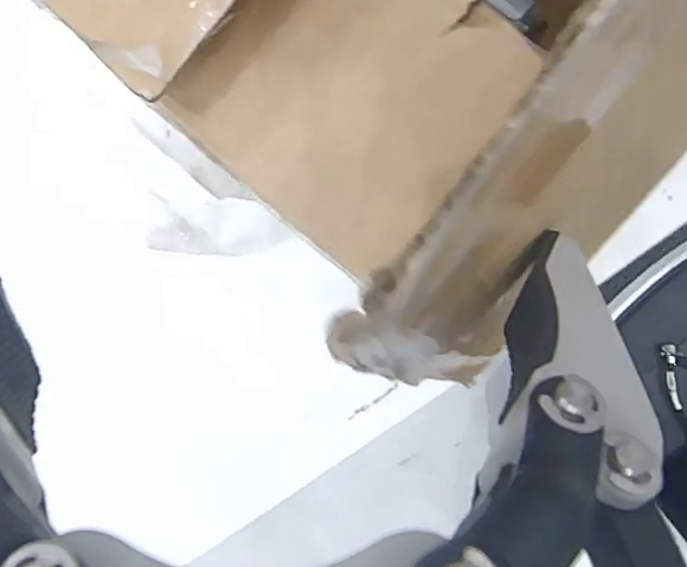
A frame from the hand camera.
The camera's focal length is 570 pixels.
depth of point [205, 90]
7.3 inches.
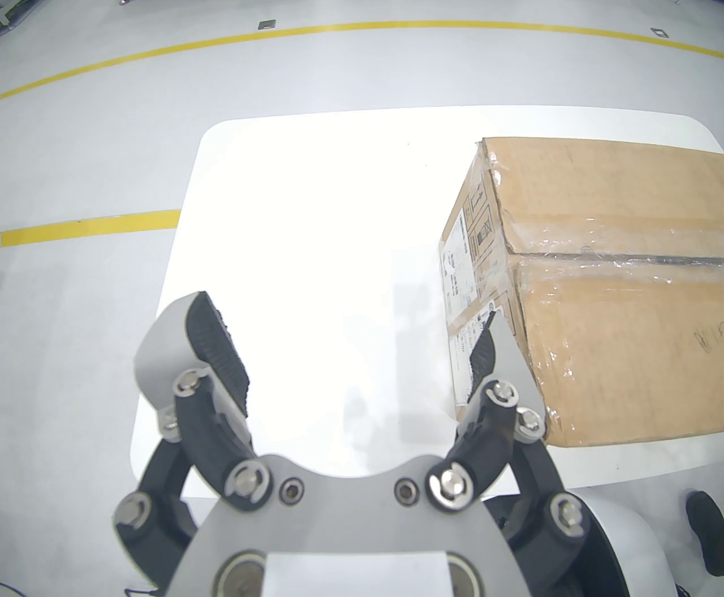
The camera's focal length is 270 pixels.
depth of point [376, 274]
14.5 inches.
